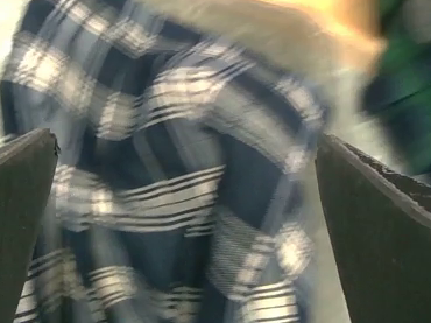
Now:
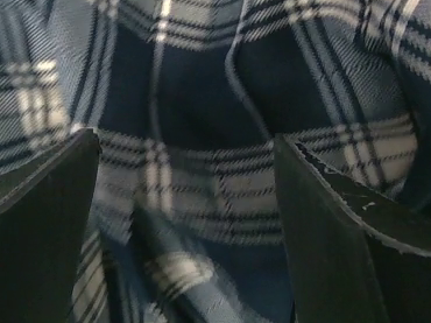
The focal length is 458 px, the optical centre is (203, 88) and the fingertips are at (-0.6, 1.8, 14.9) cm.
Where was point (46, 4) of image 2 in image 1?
[49, 109]
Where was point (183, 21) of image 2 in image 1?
[117, 124]
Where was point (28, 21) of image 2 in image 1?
[40, 117]
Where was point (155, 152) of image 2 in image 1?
[99, 192]
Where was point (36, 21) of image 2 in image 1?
[43, 118]
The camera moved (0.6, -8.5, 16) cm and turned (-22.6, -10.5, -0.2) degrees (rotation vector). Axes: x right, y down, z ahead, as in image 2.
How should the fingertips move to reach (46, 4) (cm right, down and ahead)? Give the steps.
Same point in image 1: (49, 109)
Lens distortion: small
Corrected for the turn = (49, 109) rotated by (22.6, 10.5, 0.2) degrees = (133, -76)
Shift in x = 133 - 46 = 87 px
Pixels from centre = 133 - 203 = -70 px
Depth = (focal length · move right - pixels from centre · move ahead) / shift = (458 · 0.6 - (-70) · 16) / 87 = (274.8 - (-1120)) / 87 = 1394.8 / 87 = 16.0 cm
Right of the camera = (x - centre x) · depth / focal length = (46 - 203) · 16.0 / 458 = -5.5 cm
Down from the camera = (y - centre y) · depth / focal length = (4 - 88) · 16.0 / 458 = -2.9 cm
From the fingertips = (right, down, depth) - fingertips = (-5.5, -2.9, 16.0) - (-0.6, 1.8, 14.9) = (-4.9, -4.7, 1.1) cm
Between the fingers? no
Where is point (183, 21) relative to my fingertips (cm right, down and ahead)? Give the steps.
Same point in image 1: (117, 124)
Lens distortion: small
Corrected for the turn = (117, 124) rotated by (22.6, 10.5, 0.2) degrees = (201, -61)
Shift in y = -61 - 21 = -82 px
Pixels from centre = -61 - 88 = -149 px
Depth = (focal length · move down - pixels from centre · move ahead) / shift = (458 · (-8.5) - (-149) · 16) / (-82) = (-3893 - (-2384)) / (-82) = -1509 / (-82) = 18.4 cm
Right of the camera = (x - centre x) · depth / focal length = (183 - 203) · 18.4 / 458 = -0.8 cm
Down from the camera = (y - centre y) · depth / focal length = (21 - 88) · 18.4 / 458 = -2.7 cm
From the fingertips = (right, down, depth) - fingertips = (-0.8, -2.7, 18.4) - (-0.6, 1.8, 14.9) = (-0.2, -4.5, 3.5) cm
Between the fingers? no
